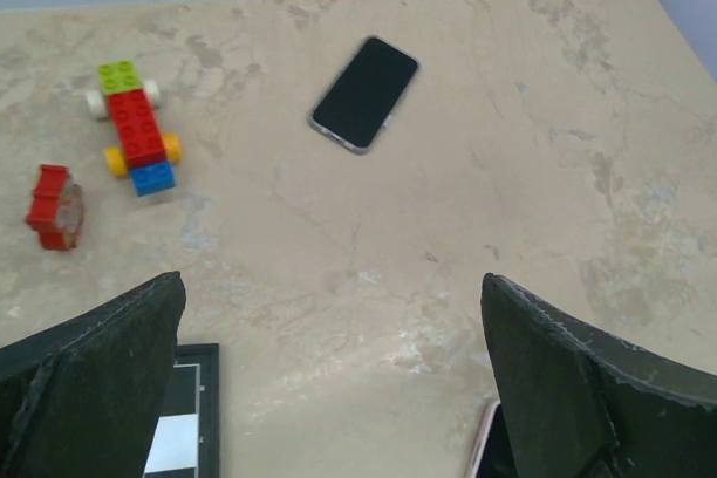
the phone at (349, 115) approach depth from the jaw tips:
34.2 cm.
